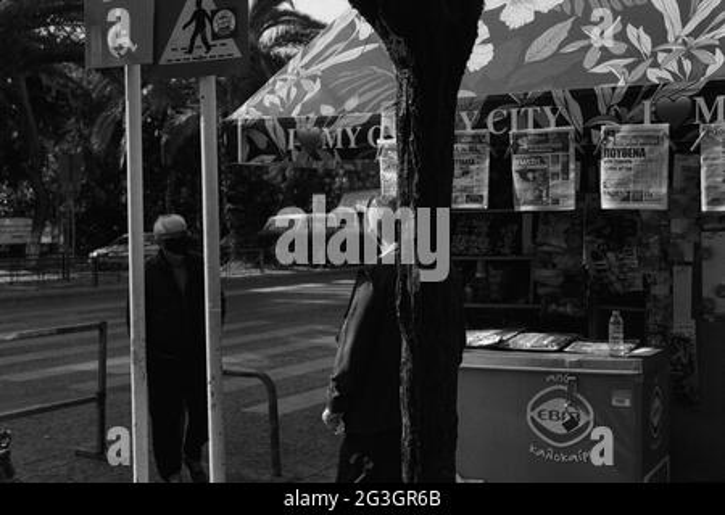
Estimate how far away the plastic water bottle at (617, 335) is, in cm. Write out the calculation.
Edges: (615, 309), (617, 355)
Physical size ≈ 27.5 cm
Size in the image = √((617 - 615)² + (355 - 309)²) = 46 px
Focal length ≈ 910 px
Depth = focal length × physical size / size in the image = 910 × 27.5 / 46 = 544.0 cm
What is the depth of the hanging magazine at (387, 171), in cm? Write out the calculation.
Edges: (386, 139), (390, 196)
Physical size ≈ 38.2 cm
Size in the image = √((390 - 386)² + (196 - 139)²) = 57 px
Depth = focal length × physical size / size in the image = 910 × 38.2 / 57 = 609.9 cm
